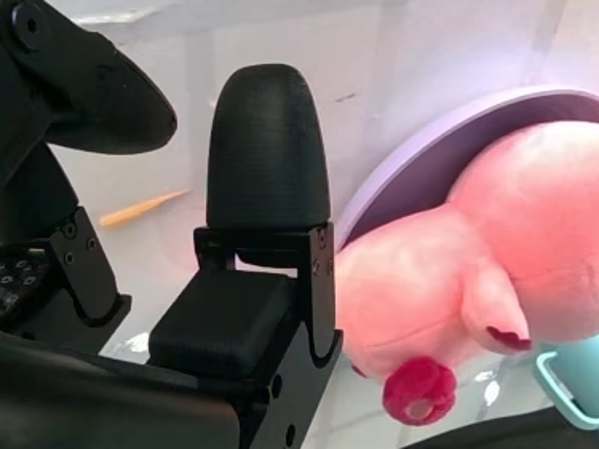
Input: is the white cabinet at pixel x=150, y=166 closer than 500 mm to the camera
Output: I don't see the white cabinet anywhere in the frame.
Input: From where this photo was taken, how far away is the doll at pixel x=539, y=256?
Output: I'd estimate 294 mm.
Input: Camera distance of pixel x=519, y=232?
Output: That's 296 mm.
